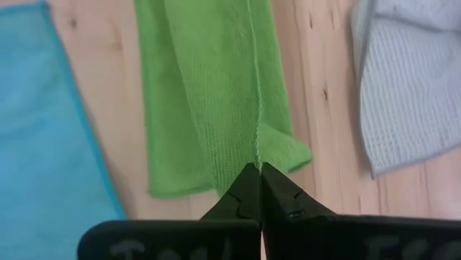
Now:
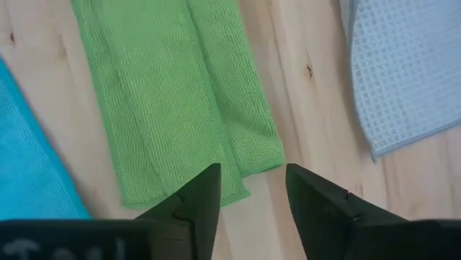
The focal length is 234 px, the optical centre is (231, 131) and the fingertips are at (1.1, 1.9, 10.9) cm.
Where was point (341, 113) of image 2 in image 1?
[347, 134]
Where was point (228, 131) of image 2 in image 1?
[260, 134]
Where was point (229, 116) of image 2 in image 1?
[263, 121]
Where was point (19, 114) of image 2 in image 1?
[66, 91]
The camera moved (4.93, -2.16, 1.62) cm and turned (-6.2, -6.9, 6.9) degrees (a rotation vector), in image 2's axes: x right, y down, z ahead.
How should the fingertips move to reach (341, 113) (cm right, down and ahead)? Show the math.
Same point in image 1: (347, 134)
Lens distortion: small
With the camera's turn undone = (347, 134) rotated by (6.2, 6.9, -6.9) degrees = (384, 91)
Shift in x = 384 - 341 = 43 px
Pixels from centre = 384 - 231 = 153 px
Depth = (focal length * move right - pixels from centre * move ahead) / shift = (234 * 4.93 - 153 * 1.62) / 43 = (1153.62 - 247.86) / 43 = 905.76 / 43 = 21.1 cm
Right of the camera = (x - centre x) * depth / focal length = (341 - 231) * 21.1 / 234 = 9.9 cm
Down from the camera = (y - centre y) * depth / focal length = (113 - 131) * 21.1 / 234 = -1.6 cm
From the fingertips = (right, down, depth) - fingertips = (9.9, -1.6, 21.1) - (1.1, 1.9, 10.9) = (8.8, -3.5, 10.2) cm
Between the fingers? no
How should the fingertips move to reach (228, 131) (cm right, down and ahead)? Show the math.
Same point in image 1: (260, 134)
Lens distortion: small
With the camera's turn undone = (260, 134) rotated by (6.2, 6.9, -6.9) degrees = (288, 103)
Shift in x = 288 - 228 = 60 px
Pixels from centre = 288 - 231 = 57 px
Depth = (focal length * move right - pixels from centre * move ahead) / shift = (234 * 4.93 - 57 * 1.62) / 60 = (1153.62 - 92.34) / 60 = 1061.28 / 60 = 17.7 cm
Right of the camera = (x - centre x) * depth / focal length = (228 - 231) * 17.7 / 234 = -0.2 cm
Down from the camera = (y - centre y) * depth / focal length = (131 - 131) * 17.7 / 234 = 0.0 cm
From the fingertips = (right, down, depth) - fingertips = (-0.2, 0.0, 17.7) - (1.1, 1.9, 10.9) = (-1.3, -1.9, 6.8) cm
Between the fingers? no
